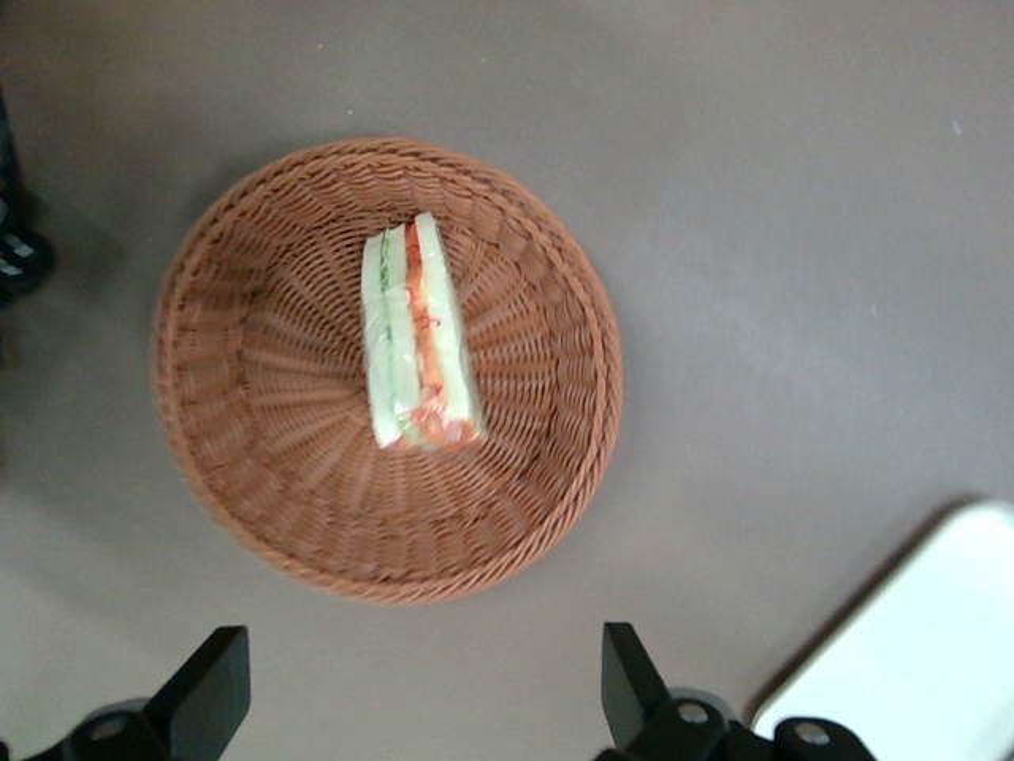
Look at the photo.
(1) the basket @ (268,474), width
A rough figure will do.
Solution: 29 cm
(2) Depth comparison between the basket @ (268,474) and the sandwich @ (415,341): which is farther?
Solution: the basket
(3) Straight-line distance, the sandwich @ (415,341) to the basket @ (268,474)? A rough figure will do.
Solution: 18 cm
